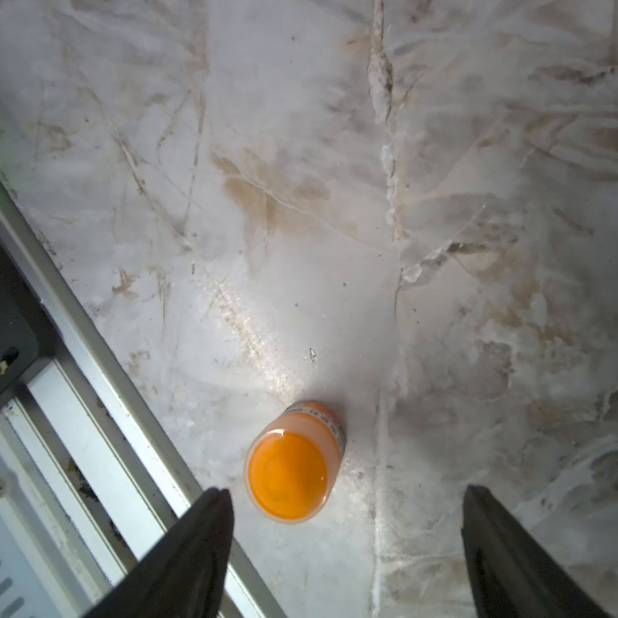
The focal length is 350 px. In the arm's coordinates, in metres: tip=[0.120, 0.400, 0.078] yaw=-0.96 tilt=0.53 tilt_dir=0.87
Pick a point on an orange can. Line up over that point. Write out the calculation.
Orange can: pixel (298, 449)
Where the gripper would land: (370, 436)
Gap right in the picture ≈ -0.022 m
Gap up in the picture ≈ 0.005 m, after correcting for the viewing angle (in raw pixels, the point is below the landing spot)
Picture right, in the arm's axes = (cos(yaw), sin(yaw)) = (cos(-0.96), sin(-0.96)) = (0.574, -0.819)
Picture up, in the arm's axes = (-sin(yaw), cos(yaw)) = (0.819, 0.574)
Move = gap right · picture right + gap up · picture up = -0.022 · (0.574, -0.819) + 0.005 · (0.819, 0.574) = (-0.009, 0.021) m
Goal = tip + move = (0.120, 0.400) + (-0.009, 0.021) = (0.111, 0.421) m
Length of the move = √((-0.009)² + 0.021²) = 0.023 m
Lined up before the move (within 0.02 m)? 0.023 ≥ 0.02, so no
